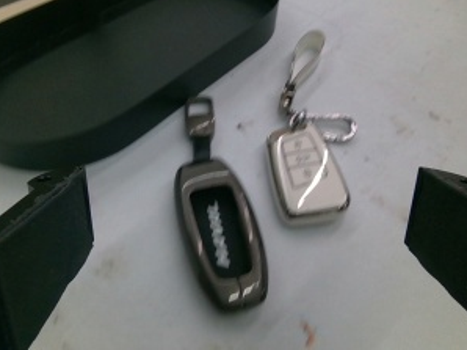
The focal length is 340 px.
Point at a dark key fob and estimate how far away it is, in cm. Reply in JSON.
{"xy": [215, 212], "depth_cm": 18.7}
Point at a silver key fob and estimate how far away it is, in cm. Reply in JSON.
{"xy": [312, 198], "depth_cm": 19.1}
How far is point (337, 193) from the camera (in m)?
0.19
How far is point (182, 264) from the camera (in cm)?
18.3
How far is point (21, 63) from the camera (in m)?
0.28
